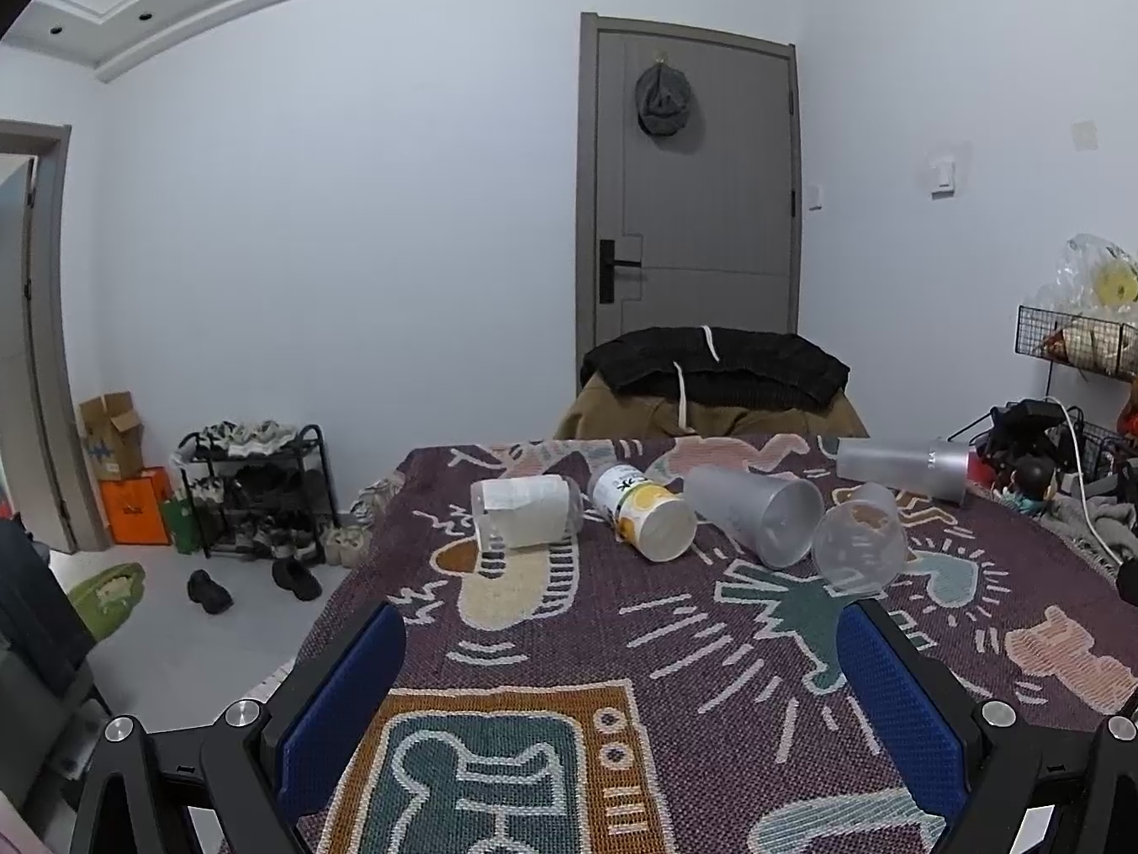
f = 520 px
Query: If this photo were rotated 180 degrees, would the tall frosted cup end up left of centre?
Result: yes
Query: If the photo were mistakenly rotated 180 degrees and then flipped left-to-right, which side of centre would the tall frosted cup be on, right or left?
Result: right
